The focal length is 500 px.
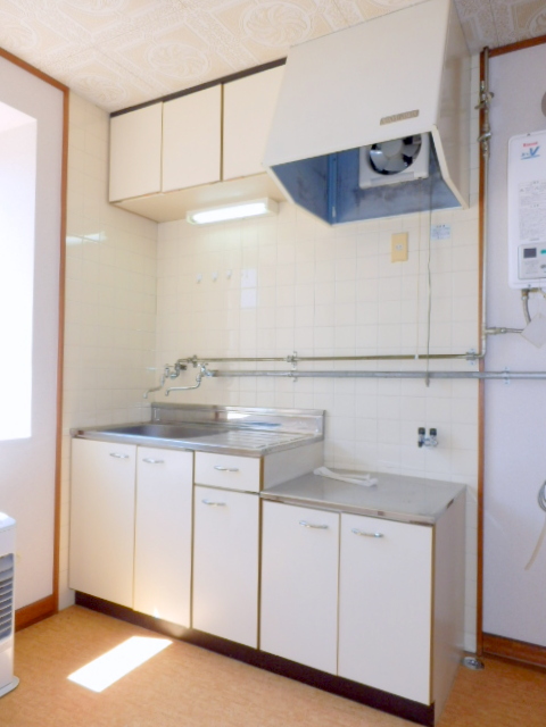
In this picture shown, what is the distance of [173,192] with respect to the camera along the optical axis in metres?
2.51

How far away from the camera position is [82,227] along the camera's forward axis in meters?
2.58

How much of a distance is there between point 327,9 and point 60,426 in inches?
84.0

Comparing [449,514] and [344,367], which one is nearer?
[449,514]

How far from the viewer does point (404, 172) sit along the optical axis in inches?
80.3

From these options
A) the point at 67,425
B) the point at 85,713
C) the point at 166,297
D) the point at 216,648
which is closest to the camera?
the point at 85,713

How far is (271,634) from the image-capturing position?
1.90 metres

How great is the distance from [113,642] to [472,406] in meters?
1.84

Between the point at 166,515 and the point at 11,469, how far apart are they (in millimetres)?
728

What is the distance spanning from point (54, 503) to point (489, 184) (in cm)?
246

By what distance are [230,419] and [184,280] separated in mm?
878

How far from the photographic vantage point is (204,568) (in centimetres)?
207

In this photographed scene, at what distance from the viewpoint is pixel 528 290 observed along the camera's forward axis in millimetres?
2000

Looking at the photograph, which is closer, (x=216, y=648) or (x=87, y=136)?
(x=216, y=648)

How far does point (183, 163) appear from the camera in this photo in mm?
2459

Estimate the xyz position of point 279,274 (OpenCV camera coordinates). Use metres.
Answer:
(0.03, -0.46, 2.62)

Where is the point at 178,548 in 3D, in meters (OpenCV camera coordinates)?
(-0.41, 0.79, 2.16)

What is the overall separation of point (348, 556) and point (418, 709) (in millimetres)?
531

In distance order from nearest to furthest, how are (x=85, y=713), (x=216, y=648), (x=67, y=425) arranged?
(x=85, y=713)
(x=216, y=648)
(x=67, y=425)

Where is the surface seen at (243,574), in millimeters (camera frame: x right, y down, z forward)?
(-113, 825, 1969)

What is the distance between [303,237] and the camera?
2539 mm

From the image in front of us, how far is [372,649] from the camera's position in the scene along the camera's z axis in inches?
66.1

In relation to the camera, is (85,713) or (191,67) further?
(191,67)
